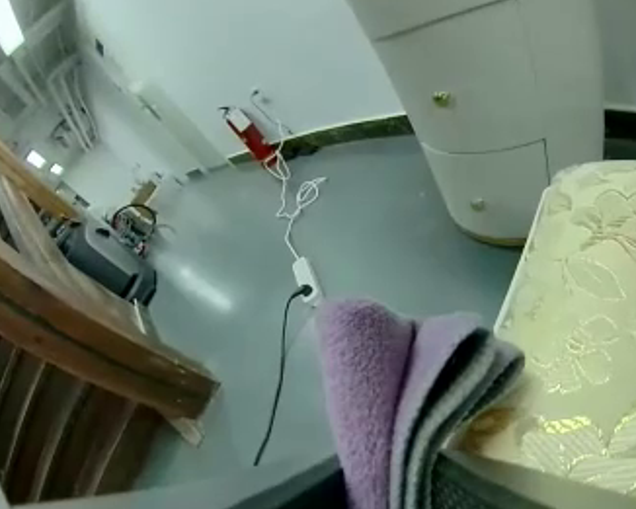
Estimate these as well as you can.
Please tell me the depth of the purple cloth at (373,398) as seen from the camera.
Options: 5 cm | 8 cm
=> 8 cm
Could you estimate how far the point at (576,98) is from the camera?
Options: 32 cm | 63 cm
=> 32 cm
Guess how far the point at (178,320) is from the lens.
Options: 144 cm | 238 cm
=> 144 cm
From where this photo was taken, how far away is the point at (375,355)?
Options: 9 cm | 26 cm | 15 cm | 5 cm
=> 9 cm
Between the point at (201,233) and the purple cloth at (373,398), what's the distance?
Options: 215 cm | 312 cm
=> 215 cm
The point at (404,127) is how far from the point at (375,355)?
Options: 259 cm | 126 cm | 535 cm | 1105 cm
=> 126 cm
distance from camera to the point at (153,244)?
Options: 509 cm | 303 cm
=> 303 cm
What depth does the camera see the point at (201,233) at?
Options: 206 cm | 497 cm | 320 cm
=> 206 cm
